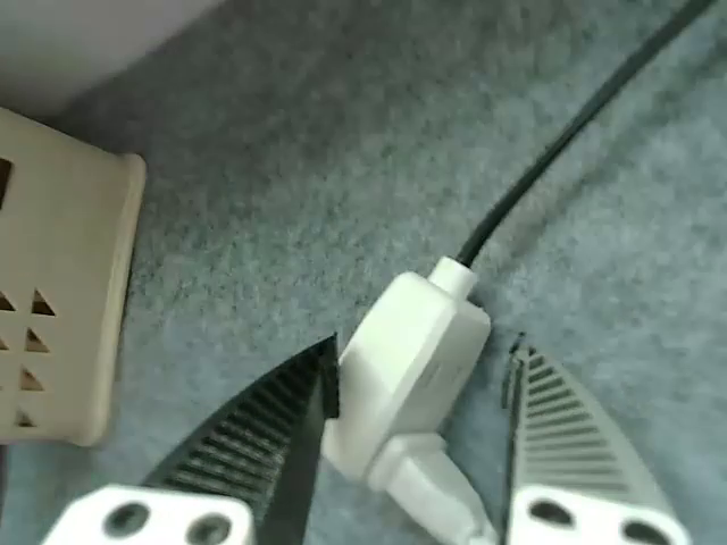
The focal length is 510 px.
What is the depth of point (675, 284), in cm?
11.2
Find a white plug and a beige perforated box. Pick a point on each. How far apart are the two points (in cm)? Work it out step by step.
White plug: at (410, 357), depth ~ 11.7 cm
Beige perforated box: at (69, 193), depth ~ 22.5 cm
Gap across the image ~ 14.9 cm
Depth gap = 22.5 - 11.7 = 10.8 cm
Distance = sqrt(gap across the image**2 + depth gap**2) = sqrt(14.9**2 + 10.8**2) = 18.4 cm
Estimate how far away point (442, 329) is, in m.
0.117
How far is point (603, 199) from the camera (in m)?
0.124
